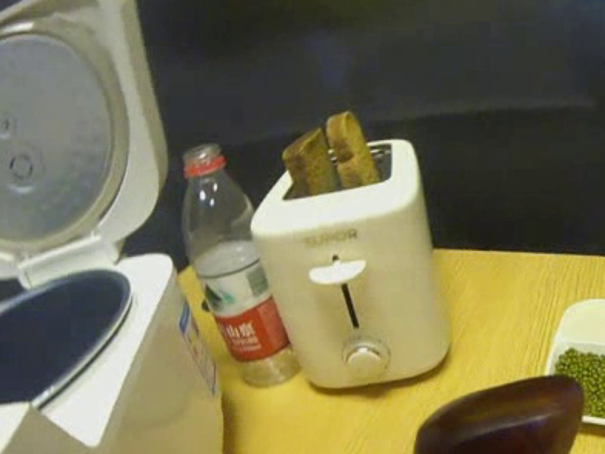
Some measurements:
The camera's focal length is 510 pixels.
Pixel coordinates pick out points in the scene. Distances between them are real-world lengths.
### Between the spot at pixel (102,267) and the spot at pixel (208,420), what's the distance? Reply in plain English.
About 16.9 cm.

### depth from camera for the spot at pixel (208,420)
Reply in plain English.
Depth: 30.9 cm.

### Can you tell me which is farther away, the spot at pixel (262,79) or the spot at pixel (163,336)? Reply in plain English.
That's the spot at pixel (262,79).

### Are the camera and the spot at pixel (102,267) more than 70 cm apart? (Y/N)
N

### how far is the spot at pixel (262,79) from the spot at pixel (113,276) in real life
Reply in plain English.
The distance is about 45.4 cm.

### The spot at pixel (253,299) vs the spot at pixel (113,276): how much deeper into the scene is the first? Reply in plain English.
About 5.4 cm.

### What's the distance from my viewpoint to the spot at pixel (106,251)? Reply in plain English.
Close to 39.0 cm.

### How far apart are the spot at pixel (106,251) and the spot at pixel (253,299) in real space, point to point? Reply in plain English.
That's roughly 13.4 cm.

